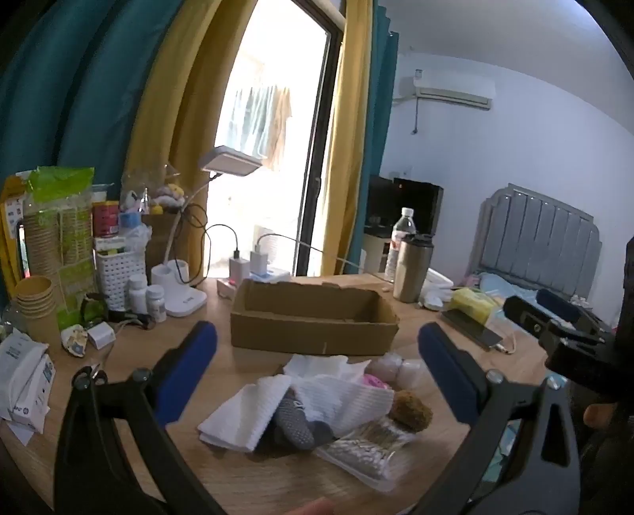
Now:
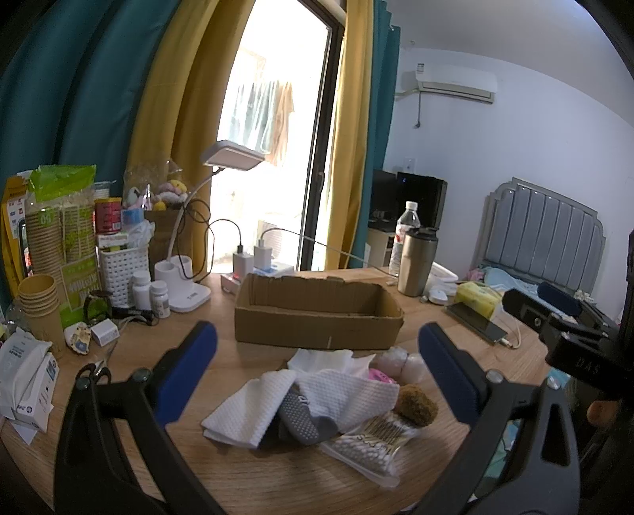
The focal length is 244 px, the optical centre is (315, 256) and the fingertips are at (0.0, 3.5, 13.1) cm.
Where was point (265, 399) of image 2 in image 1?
[261, 404]
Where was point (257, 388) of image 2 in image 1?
[253, 392]
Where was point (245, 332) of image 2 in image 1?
[240, 337]
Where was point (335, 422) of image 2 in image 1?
[330, 427]
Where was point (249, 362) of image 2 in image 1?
[245, 367]
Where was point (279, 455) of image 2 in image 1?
[275, 460]
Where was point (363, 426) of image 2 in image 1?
[358, 431]
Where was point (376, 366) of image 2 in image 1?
[371, 371]
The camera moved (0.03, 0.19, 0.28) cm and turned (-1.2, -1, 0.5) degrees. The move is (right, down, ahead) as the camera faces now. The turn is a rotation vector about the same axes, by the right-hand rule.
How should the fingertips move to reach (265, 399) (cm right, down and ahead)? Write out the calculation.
Match in image 1: (261, 404)
Lens distortion: too large to triangulate
Depth by eye ~ 20.5 cm
Right of the camera ~ -4.9 cm
Down from the camera ~ 14.0 cm
Offset = (right, down, depth) - fingertips = (-4.9, 14.0, 20.5) - (0.0, 3.5, 13.1) = (-4.9, 10.5, 7.4) cm
If I closed now, would that point be between the fingertips? no
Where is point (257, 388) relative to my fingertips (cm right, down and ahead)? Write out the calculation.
Match in image 1: (253, 392)
Lens distortion: too large to triangulate
Depth by eye ~ 24.8 cm
Right of the camera ~ -6.7 cm
Down from the camera ~ 15.3 cm
Offset = (right, down, depth) - fingertips = (-6.7, 15.3, 24.8) - (0.0, 3.5, 13.1) = (-6.7, 11.8, 11.7) cm
If I closed now, would that point be between the fingertips? no
